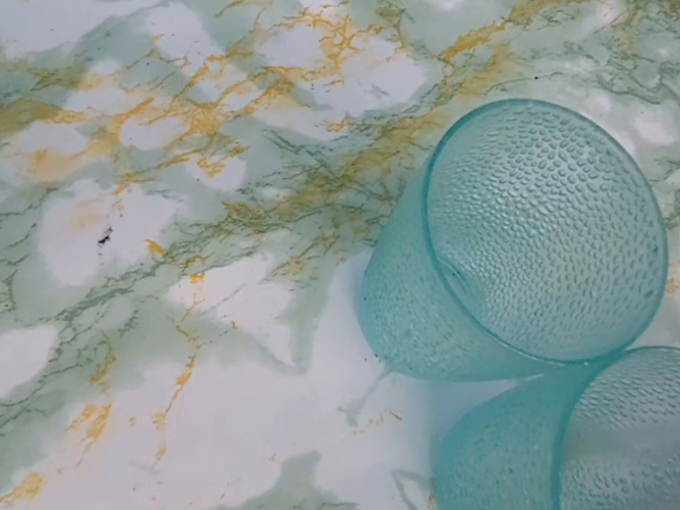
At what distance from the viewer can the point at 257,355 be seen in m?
0.30

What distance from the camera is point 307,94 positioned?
13.08 inches

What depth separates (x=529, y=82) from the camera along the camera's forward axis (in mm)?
367

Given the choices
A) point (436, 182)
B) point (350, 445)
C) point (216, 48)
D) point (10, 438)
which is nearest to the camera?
point (436, 182)

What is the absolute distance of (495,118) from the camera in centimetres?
22.0

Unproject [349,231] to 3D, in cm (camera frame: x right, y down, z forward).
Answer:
(0.4, -1.2, 32.1)

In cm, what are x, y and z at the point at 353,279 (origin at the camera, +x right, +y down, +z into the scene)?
(0.6, 0.9, 31.6)

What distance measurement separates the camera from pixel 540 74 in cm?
37.0

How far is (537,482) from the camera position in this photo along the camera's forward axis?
7.82 inches

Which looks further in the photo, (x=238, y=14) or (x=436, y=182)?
(x=238, y=14)

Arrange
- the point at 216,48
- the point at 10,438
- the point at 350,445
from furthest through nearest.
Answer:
1. the point at 216,48
2. the point at 350,445
3. the point at 10,438

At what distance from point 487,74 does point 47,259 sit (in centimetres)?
23.4

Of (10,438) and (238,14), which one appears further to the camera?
(238,14)

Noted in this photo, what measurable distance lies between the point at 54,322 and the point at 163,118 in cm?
9.9

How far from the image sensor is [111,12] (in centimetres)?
31.5

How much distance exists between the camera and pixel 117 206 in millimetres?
295

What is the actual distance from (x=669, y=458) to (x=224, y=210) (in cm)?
19.1

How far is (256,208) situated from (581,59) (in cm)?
19.8

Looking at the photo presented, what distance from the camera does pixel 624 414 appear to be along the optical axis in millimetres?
204

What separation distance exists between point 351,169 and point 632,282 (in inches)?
5.84

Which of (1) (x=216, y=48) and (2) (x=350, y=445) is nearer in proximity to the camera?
(2) (x=350, y=445)

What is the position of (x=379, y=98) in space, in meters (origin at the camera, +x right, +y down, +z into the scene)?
(0.019, -0.075, 0.342)

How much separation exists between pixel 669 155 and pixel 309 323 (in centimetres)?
21.5
